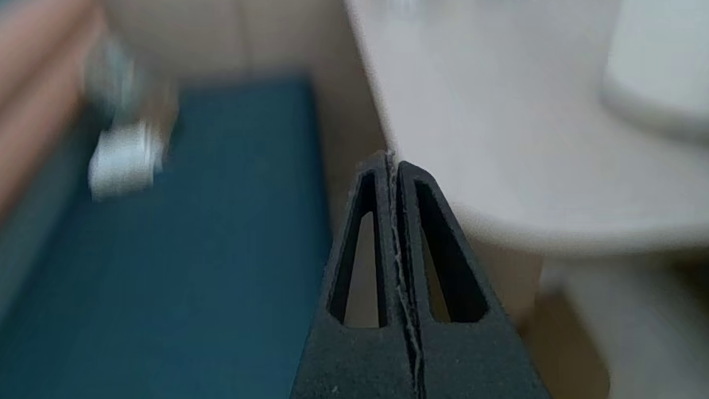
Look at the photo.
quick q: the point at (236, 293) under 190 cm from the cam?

yep

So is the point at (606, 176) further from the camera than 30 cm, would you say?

yep

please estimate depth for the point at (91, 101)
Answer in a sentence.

The camera sees the point at (91, 101) at a depth of 111.7 cm.

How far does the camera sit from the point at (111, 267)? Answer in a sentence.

The point at (111, 267) lies at roughly 81.2 cm from the camera.

